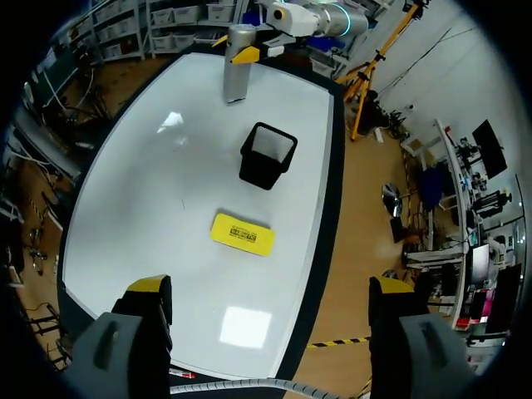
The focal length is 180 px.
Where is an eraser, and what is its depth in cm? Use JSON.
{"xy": [242, 233], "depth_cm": 29.5}
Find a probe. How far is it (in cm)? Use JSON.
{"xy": [237, 74], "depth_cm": 26.6}
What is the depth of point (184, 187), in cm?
31.7
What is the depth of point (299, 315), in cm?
30.6
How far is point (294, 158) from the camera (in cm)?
39.4
